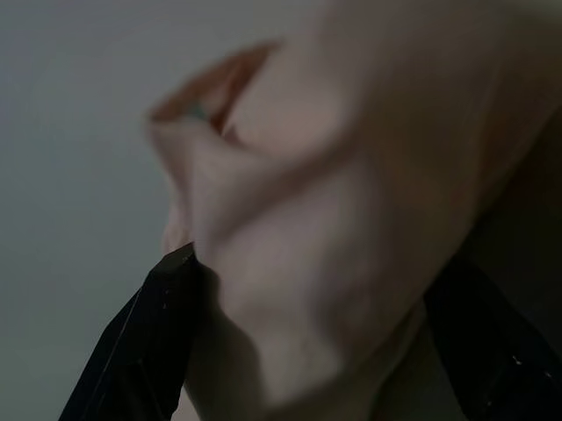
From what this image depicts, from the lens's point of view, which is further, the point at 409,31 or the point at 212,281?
the point at 212,281

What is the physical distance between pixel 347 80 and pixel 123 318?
0.065 m

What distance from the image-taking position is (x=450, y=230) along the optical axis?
75 millimetres

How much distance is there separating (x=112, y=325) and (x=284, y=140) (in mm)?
50

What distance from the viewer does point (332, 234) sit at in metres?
0.064

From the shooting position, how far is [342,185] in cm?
6.2

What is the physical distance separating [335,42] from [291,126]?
0.66 inches

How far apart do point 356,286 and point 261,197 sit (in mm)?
25

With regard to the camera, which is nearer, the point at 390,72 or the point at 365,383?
the point at 390,72

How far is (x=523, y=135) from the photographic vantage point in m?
0.076

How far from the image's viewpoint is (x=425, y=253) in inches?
2.89

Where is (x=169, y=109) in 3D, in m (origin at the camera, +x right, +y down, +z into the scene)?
(-0.030, -0.026, 0.097)

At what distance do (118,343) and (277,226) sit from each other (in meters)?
0.038

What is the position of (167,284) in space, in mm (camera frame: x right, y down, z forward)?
(-26, 17, 80)

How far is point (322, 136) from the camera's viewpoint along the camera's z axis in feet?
0.201

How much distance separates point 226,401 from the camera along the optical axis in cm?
8.8

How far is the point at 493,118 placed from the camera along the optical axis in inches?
2.78

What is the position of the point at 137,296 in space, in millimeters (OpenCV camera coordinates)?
(-33, 20, 81)

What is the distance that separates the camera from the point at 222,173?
0.074m
